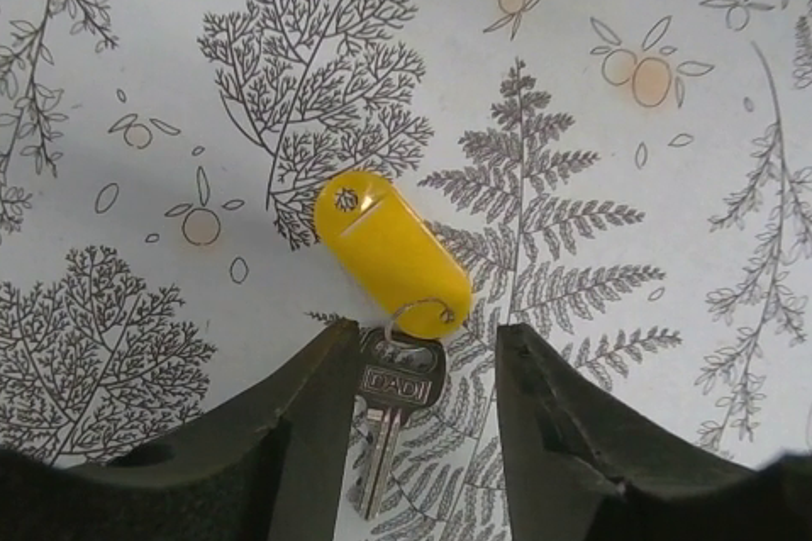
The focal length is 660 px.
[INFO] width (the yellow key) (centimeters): 2.1
